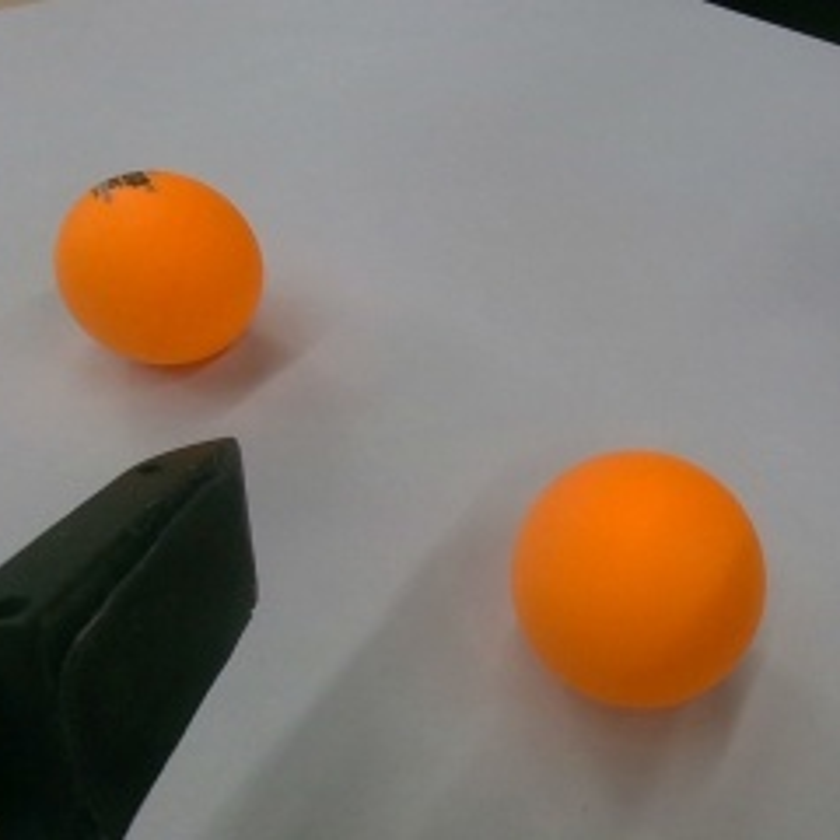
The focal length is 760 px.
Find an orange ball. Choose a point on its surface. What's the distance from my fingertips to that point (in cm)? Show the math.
Where the fingertips would meet: pixel (586, 470), depth ≈ 11.4 cm
Orange ball: pixel (638, 568), depth ≈ 10.5 cm
Ahead = object depth − fingertip depth = 10.5 − 11.4 = -0.9 cm
Right of the fingertips ≈ 0.7 cm
Down from the fingertips ≈ 1.3 cm
Straight-line distance = √(ahead² + right² + down²) = √((-0.9)² + 0.7² + 1.3²) = 1.7 cm
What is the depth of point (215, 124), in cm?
24.7
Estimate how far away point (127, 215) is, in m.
0.144
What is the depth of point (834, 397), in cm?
19.1
